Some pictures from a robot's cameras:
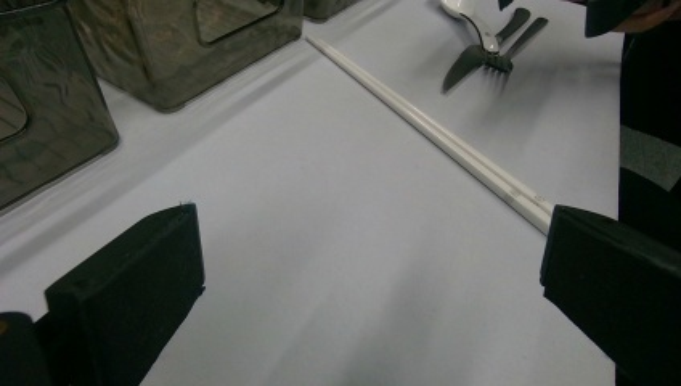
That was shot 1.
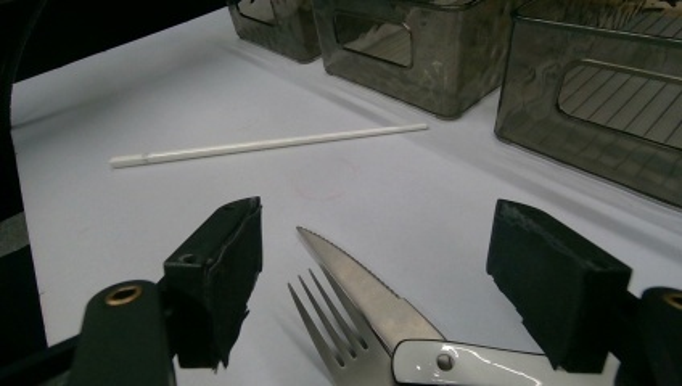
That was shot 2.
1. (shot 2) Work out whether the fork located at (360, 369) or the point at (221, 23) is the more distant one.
point at (221, 23)
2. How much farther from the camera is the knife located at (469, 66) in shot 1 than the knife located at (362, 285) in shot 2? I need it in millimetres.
135
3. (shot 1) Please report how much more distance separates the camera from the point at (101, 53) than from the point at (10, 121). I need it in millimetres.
64
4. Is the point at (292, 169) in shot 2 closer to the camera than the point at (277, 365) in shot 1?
Nope
